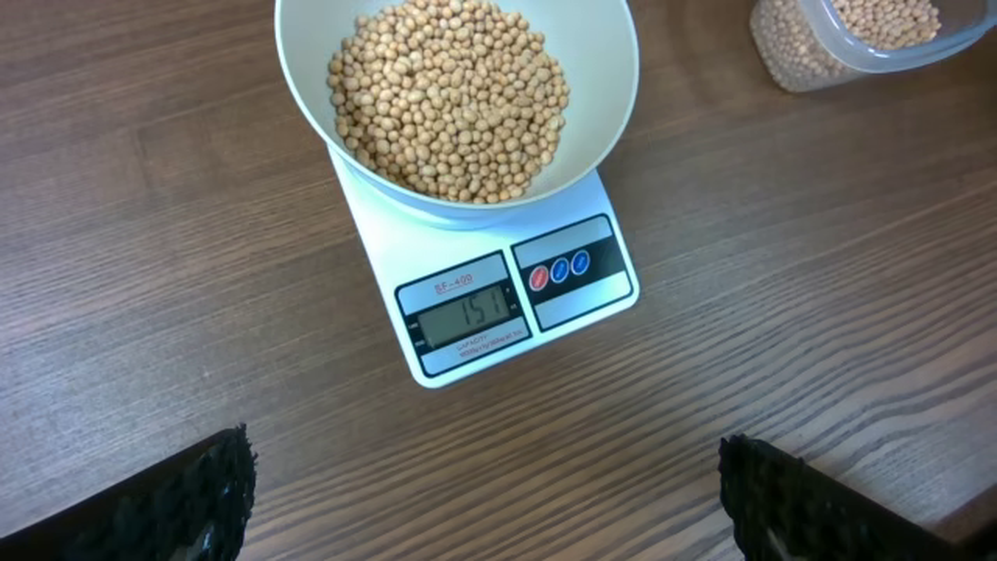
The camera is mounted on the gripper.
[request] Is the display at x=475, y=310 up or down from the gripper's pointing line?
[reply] In gripper coordinates, the vertical direction toward the display at x=475, y=310 is down.
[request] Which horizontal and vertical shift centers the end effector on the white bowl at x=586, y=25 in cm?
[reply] 4.7cm to the right and 7.7cm up in the gripper frame.
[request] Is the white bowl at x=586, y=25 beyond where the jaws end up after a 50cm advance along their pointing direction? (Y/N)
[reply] N
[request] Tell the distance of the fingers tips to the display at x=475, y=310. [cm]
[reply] I estimate 20.5cm.
